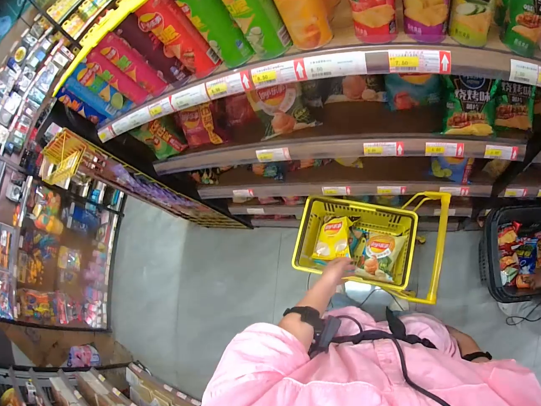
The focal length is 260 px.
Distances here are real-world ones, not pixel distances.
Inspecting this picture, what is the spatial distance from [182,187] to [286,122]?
2.372 feet

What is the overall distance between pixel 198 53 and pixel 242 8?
13.7cm

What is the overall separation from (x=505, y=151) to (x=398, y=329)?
489 millimetres

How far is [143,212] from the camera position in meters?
2.192

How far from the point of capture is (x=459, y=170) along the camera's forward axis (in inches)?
24.24

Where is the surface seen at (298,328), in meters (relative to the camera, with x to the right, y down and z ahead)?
(0.039, 0.214, 0.404)

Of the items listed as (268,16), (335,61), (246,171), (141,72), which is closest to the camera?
(268,16)

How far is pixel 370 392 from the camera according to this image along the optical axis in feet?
0.617

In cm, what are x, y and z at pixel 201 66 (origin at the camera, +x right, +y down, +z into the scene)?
(-13.9, -24.7, 41.7)

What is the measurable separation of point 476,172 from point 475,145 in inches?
3.48

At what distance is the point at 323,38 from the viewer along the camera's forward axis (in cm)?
32.8

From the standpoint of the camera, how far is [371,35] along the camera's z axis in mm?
298

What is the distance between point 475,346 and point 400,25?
64.5 cm

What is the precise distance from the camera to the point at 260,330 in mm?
364

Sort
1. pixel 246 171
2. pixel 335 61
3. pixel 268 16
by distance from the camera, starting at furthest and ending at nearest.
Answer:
pixel 246 171 > pixel 335 61 > pixel 268 16

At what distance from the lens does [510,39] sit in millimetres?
196

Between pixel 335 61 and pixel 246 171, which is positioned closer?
pixel 335 61

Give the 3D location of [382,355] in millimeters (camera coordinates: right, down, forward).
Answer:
(149, 221, 298)

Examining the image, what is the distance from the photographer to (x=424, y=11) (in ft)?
0.725

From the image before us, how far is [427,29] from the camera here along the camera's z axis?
0.253 metres

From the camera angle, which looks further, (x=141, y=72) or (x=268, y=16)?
(x=141, y=72)

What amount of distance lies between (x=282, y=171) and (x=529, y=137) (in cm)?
79.8
